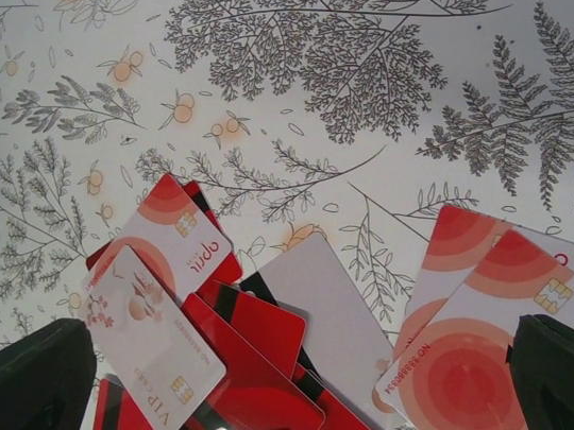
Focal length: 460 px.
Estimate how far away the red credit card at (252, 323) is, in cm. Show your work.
Actual size ≈ 2.1 cm
Endpoints: (242, 335), (272, 303)
Size in the image = √((272 − 242)² + (335 − 303)²) = 44 px
Distance from the camera = focal length × actual size / size in the image = 460 × 2.1 / 44 = 22.0 cm
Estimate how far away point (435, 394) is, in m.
0.180
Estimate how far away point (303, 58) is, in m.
0.207
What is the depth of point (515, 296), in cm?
17.0
